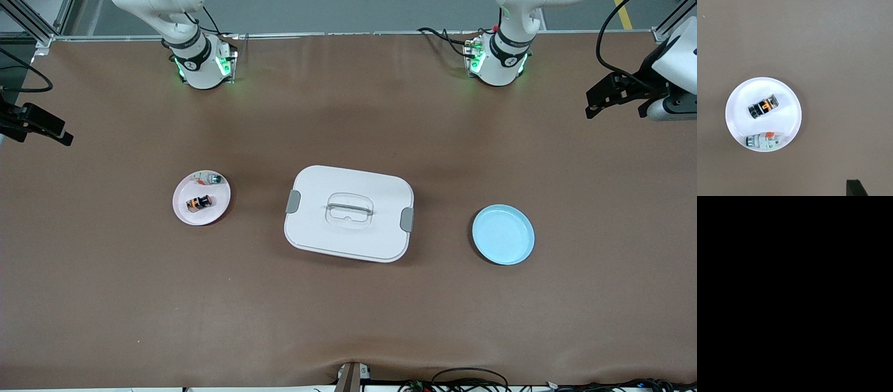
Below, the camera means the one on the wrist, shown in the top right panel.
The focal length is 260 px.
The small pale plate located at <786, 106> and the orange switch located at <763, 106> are 6.1 cm apart.
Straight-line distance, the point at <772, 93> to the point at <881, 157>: 31.5 cm.
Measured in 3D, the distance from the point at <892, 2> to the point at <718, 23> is 40.6 cm.
